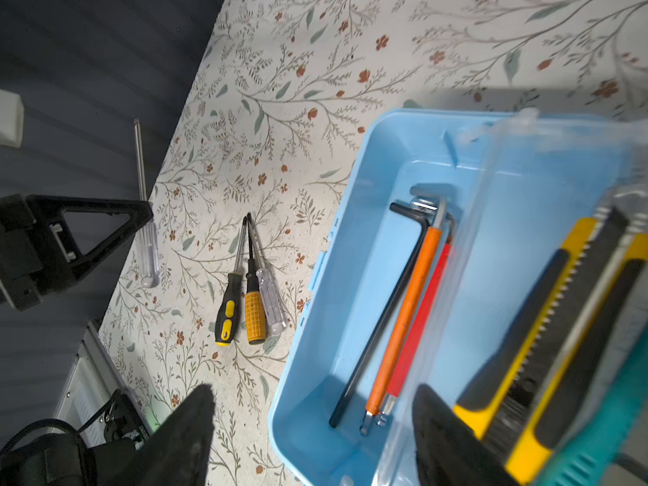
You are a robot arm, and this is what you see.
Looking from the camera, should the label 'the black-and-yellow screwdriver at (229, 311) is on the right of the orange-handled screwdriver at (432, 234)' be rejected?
Yes
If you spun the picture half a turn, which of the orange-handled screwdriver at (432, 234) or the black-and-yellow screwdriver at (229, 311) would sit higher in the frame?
The black-and-yellow screwdriver
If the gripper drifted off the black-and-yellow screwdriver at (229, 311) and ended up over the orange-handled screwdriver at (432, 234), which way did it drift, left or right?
Right
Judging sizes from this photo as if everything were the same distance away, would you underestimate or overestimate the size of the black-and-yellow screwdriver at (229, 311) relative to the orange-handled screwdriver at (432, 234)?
Underestimate
